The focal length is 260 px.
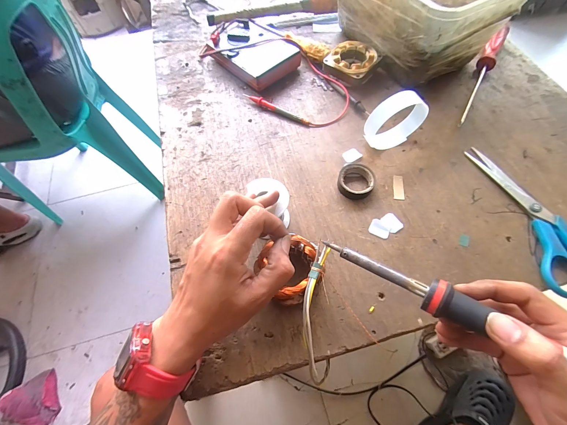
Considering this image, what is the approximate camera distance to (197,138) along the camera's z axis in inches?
16.16

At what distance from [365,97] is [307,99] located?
0.096m

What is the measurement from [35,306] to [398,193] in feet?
4.185

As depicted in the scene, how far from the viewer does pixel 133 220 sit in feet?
3.607

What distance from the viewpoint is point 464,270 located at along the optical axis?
0.991 feet

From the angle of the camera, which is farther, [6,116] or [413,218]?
[6,116]

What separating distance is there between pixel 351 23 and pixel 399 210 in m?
0.355

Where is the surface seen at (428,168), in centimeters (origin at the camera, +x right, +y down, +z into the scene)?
(20.5, -6.3, 37.0)

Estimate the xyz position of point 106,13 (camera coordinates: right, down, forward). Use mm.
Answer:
(-1353, -1526, 2006)

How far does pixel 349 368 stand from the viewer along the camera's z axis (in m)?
0.686

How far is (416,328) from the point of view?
0.277 m

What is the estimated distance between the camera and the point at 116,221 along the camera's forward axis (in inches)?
42.96

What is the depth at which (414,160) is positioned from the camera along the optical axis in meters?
0.375

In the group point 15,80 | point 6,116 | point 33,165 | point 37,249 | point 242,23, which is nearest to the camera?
point 242,23

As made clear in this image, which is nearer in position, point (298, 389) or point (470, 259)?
point (470, 259)

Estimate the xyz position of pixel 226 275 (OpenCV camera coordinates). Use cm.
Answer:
(-4.5, 4.9, 20.6)

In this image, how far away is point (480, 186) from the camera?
0.351 metres

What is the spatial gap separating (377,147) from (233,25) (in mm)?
360

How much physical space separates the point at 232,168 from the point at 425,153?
282 mm

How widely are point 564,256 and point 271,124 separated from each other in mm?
403

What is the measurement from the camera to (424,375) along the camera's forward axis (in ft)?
2.179

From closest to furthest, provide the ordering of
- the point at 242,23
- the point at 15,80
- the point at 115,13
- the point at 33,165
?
the point at 242,23 → the point at 15,80 → the point at 33,165 → the point at 115,13

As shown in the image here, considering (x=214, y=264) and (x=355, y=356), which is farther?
(x=355, y=356)
